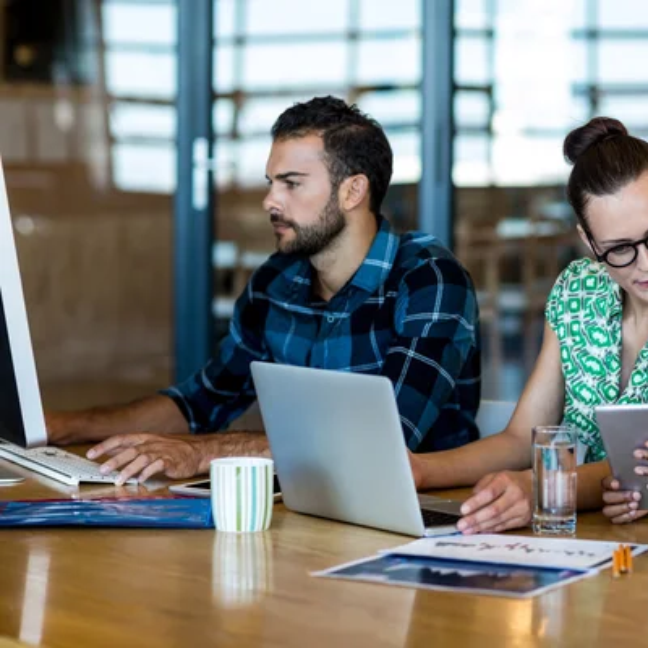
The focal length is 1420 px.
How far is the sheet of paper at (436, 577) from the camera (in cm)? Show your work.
Endpoints: (315, 575), (589, 574)
Real size ≈ 28.0 cm
Size in the image = √((589 − 315)² + (575 − 574)²) = 274 px
Distance = focal length × real size / size in the image = 1420 × 28.0 / 274 = 145.1 cm
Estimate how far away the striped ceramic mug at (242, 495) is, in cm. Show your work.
Endpoints: (242, 456), (242, 533)
Real size ≈ 9.2 cm
Size in the image = 533 − 456 = 77 px
Distance = focal length × real size / size in the image = 1420 × 9.2 / 77 = 169.7 cm
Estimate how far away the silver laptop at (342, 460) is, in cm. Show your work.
Endpoints: (252, 363), (455, 530)
Real size ≈ 31.8 cm
Size in the image = √((455 − 252)² + (530 − 363)²) = 263 px
Distance = focal length × real size / size in the image = 1420 × 31.8 / 263 = 171.7 cm
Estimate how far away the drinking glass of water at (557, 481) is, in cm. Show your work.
Endpoints: (554, 425), (554, 535)
Real size ≈ 13.3 cm
Size in the image = 535 − 425 = 110 px
Distance = focal length × real size / size in the image = 1420 × 13.3 / 110 = 171.7 cm
